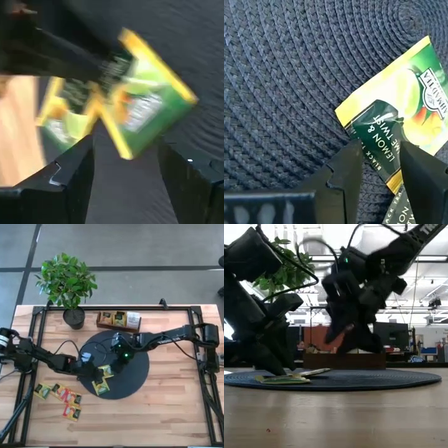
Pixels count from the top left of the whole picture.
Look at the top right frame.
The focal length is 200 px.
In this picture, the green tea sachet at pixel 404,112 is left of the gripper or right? right
